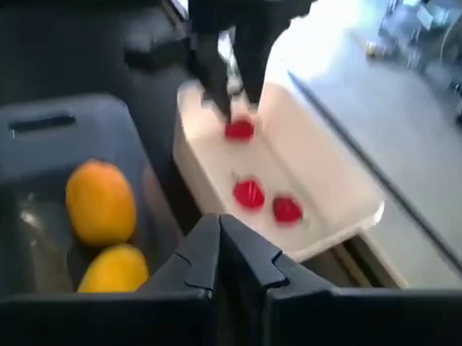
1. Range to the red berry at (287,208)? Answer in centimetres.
Somewhere near 32.8 centimetres.
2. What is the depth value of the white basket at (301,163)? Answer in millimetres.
Approximately 361 millimetres.
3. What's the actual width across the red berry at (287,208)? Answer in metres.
About 0.029 metres.
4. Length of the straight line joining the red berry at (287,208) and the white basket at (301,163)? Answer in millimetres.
About 64 millimetres.
